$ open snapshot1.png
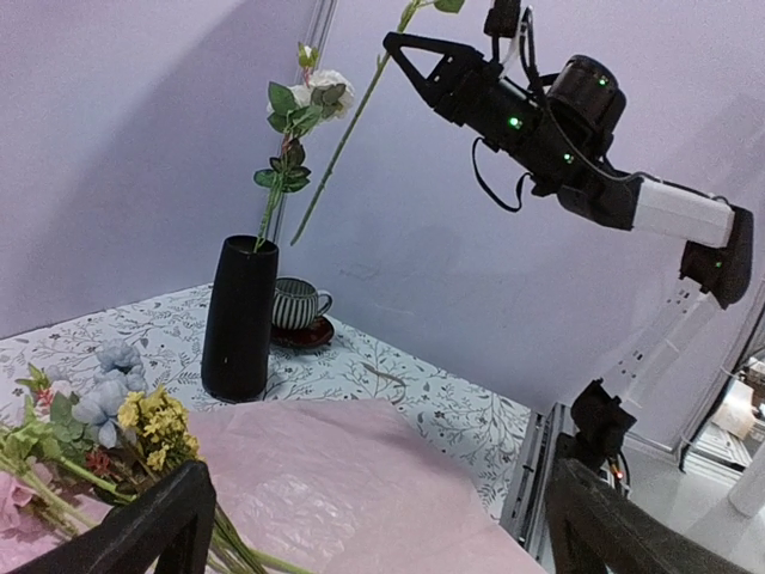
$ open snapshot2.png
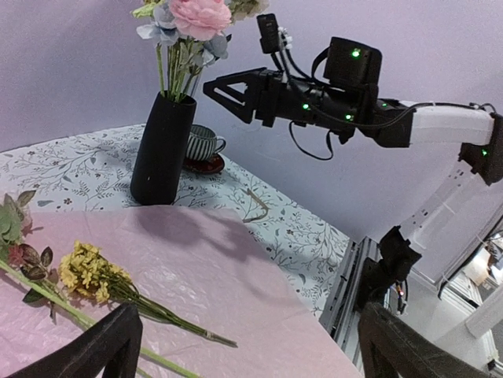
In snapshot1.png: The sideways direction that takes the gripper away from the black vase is right.
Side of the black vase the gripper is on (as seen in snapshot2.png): right
